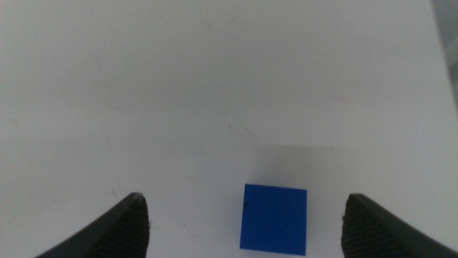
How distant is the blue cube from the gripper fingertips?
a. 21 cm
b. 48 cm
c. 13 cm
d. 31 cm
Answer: c. 13 cm
